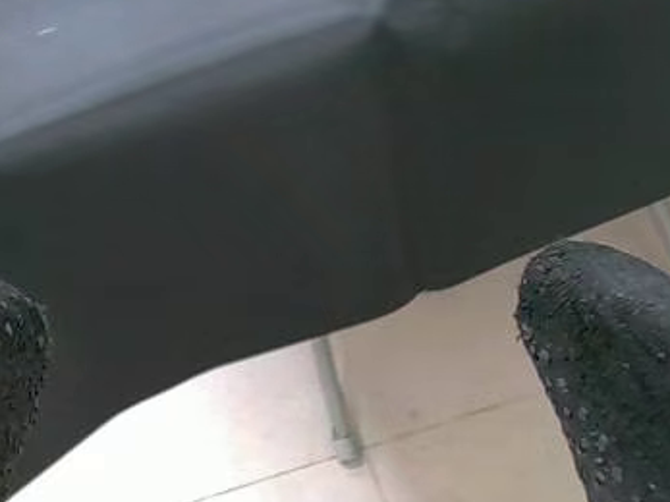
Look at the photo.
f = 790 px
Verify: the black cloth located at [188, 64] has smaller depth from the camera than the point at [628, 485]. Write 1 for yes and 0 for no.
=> 0
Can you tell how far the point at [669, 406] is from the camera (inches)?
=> 3.0
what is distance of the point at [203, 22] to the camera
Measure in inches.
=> 9.3
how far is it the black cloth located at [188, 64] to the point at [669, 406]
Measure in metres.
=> 0.179
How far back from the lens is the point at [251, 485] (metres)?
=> 0.864
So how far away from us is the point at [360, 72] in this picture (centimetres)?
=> 22.7
